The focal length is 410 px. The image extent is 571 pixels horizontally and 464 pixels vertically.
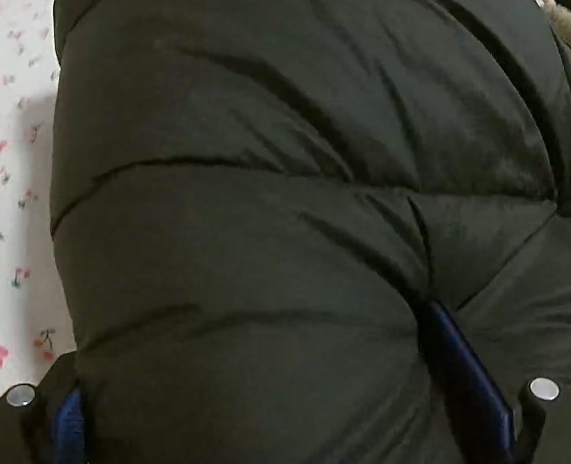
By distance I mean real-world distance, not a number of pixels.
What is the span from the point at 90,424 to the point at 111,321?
0.025 meters

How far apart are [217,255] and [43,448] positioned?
5.5 centimetres

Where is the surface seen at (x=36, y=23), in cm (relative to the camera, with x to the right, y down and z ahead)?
(-24.5, -20.0, 30.8)

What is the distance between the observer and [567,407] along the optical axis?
6.3 cm

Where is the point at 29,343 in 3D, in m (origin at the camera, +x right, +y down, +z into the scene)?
(-0.122, 0.055, 0.163)

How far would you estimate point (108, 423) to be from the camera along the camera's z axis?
0.242 feet

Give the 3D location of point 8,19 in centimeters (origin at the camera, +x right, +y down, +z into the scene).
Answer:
(-27.9, -20.7, 29.8)

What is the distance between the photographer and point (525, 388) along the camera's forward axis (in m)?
0.070

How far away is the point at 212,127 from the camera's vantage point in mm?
93

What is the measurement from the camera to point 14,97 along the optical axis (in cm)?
25.0

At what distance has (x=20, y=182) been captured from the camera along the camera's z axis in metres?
0.215

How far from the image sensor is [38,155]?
0.757 feet

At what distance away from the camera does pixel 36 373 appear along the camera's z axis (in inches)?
6.09

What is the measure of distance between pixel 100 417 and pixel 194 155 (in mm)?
63

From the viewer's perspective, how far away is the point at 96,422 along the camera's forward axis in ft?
0.249

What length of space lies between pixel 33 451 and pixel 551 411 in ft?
0.326
